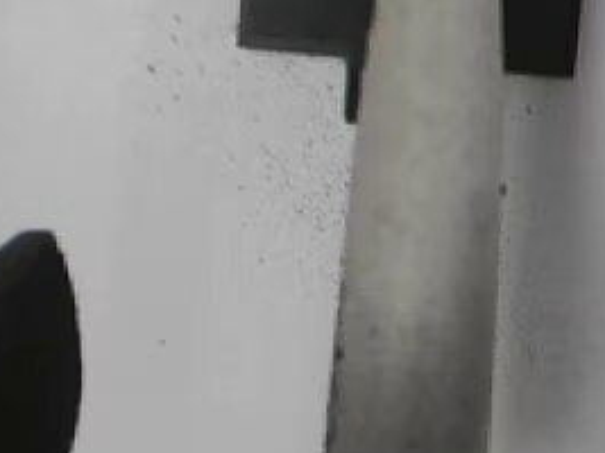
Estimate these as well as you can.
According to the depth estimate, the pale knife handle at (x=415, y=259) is 12.2 cm from the camera.
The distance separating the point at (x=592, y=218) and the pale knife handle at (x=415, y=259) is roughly 15.4 cm.
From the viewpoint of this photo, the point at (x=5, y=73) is 26.7 cm away.
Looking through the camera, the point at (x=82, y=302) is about 27.9 cm away.
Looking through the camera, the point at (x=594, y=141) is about 26.0 cm away.
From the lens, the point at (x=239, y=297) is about 27.6 cm away.
